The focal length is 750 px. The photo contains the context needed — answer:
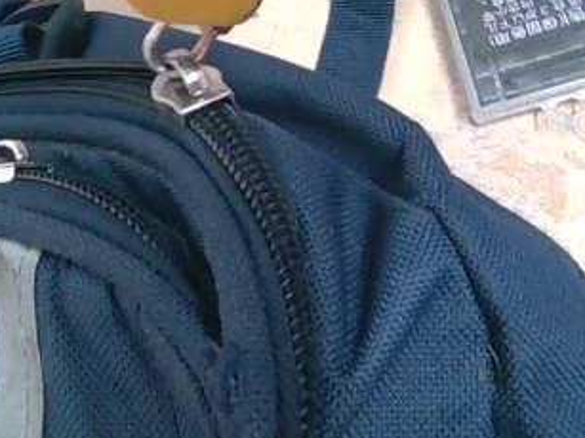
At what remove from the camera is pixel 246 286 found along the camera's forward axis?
0.322 feet

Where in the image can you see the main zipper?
(195, 88)

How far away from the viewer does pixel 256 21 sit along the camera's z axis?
0.276 m

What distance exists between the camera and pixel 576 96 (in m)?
0.239

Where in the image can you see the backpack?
(399, 286)

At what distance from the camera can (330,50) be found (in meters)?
0.262

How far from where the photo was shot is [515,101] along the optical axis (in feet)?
0.794
